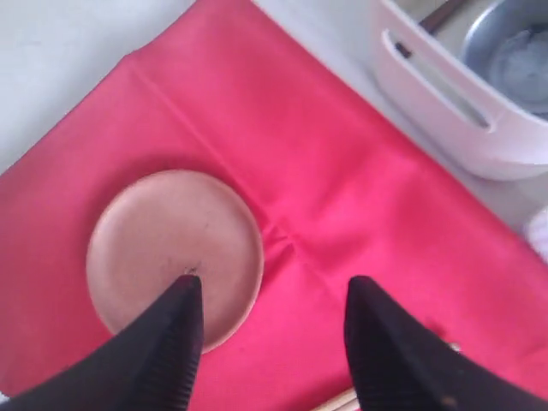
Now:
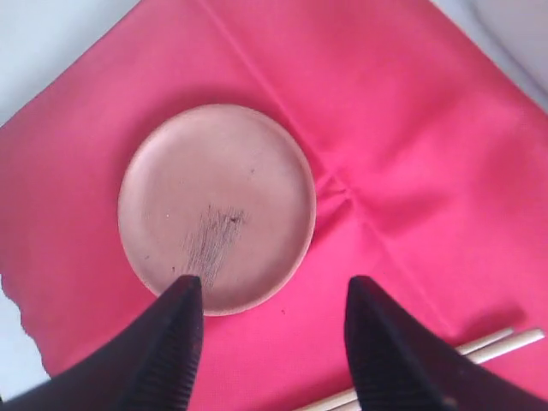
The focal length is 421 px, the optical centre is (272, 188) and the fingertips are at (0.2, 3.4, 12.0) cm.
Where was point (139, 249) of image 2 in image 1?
[108, 302]
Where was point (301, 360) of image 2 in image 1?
[262, 390]
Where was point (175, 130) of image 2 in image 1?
[135, 195]
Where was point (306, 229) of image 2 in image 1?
[256, 273]
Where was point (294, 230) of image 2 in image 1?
[245, 275]
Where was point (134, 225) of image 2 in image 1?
[101, 281]
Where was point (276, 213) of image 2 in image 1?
[230, 261]
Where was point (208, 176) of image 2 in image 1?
[167, 233]
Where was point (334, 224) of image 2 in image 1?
[280, 267]
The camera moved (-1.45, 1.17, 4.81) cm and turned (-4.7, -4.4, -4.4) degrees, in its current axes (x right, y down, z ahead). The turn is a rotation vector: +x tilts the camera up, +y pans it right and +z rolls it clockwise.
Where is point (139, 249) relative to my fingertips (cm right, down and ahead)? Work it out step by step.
In image 1: (108, 302)
Lens distortion: small
With the camera's turn undone = (108, 302) rotated by (4.7, 4.4, 4.4) degrees = (140, 252)
Shift in y = 252 - 249 = 3 px, too small to triangulate
Estimated depth ≈ 31.3 cm
Right of the camera = (x - centre x) * depth / focal length = (139 - 272) * 31.3 / 421 = -9.9 cm
Down from the camera = (y - centre y) * depth / focal length = (249 - 188) * 31.3 / 421 = 4.5 cm
From the fingertips = (right, down, depth) - fingertips = (-9.9, 4.5, 31.3) - (0.2, 3.4, 12.0) = (-10.1, 1.1, 19.3) cm
If I closed now, would that point be between the fingertips? no
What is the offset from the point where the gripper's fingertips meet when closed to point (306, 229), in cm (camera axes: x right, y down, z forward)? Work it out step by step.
In image 1: (256, 273)
Lens distortion: small
With the camera's turn undone = (256, 273) rotated by (4.7, 4.4, 4.4) degrees = (283, 237)
Shift in x = 283 - 306 = -23 px
Pixels from centre = 283 - 272 = 11 px
Depth = (focal length * move right - pixels from centre * move ahead) / shift = (421 * (-1.45) - 11 * 4.81) / (-23) = (-610.45 - 52.91) / (-23) = -663.36 / (-23) = 28.8 cm
Right of the camera = (x - centre x) * depth / focal length = (306 - 272) * 28.8 / 421 = 2.3 cm
Down from the camera = (y - centre y) * depth / focal length = (229 - 188) * 28.8 / 421 = 2.8 cm
From the fingertips = (right, down, depth) - fingertips = (2.3, 2.8, 28.8) - (0.2, 3.4, 12.0) = (2.1, -0.6, 16.8) cm
If I closed now, would that point be between the fingertips? no
